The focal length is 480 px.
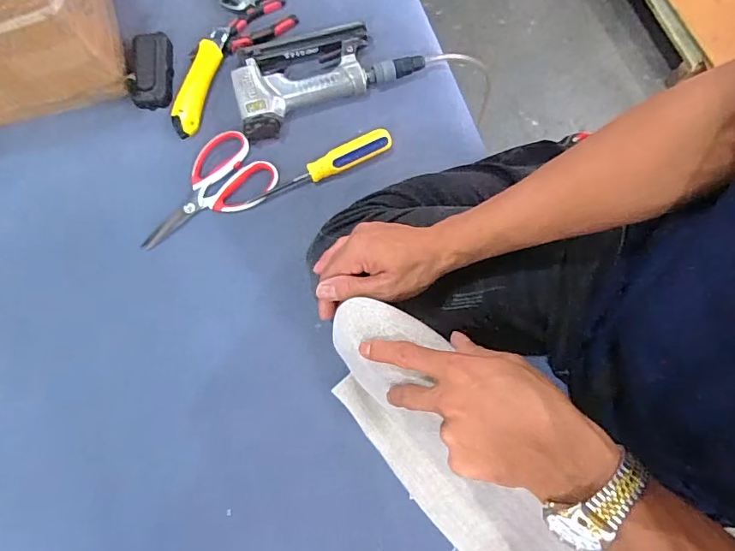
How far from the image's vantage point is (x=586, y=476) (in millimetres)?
279

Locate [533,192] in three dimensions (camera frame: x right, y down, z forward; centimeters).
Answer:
(13.4, -6.7, 38.6)

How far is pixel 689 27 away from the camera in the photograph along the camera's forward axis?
1.451 meters

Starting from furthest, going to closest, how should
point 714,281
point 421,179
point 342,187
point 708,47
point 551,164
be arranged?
point 708,47, point 342,187, point 421,179, point 551,164, point 714,281

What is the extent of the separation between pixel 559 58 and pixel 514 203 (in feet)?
4.686

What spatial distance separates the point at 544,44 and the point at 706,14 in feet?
1.518

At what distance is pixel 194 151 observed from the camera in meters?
0.641

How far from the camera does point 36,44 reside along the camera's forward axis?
538 millimetres

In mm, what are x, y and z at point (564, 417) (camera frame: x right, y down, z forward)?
(122, 88, 296)

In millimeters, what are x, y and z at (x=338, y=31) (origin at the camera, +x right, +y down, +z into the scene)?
(-39, -334, 653)

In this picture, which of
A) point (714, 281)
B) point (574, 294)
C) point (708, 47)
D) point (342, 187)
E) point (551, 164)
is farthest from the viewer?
point (708, 47)

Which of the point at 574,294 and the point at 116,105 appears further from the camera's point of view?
the point at 116,105

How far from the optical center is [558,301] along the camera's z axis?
46.4 cm

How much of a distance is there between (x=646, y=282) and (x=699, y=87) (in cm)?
14.2

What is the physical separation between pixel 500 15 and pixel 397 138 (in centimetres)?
125.4

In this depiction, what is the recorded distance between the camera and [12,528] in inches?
21.65

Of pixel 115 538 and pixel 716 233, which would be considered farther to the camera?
pixel 115 538

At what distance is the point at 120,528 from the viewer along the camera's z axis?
1.837 ft

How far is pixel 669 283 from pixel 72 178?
2.307ft

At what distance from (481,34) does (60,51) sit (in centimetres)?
137.4

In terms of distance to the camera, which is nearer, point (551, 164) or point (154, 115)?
point (551, 164)

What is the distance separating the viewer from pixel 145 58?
25.65 inches

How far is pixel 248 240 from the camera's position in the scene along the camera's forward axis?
608 millimetres
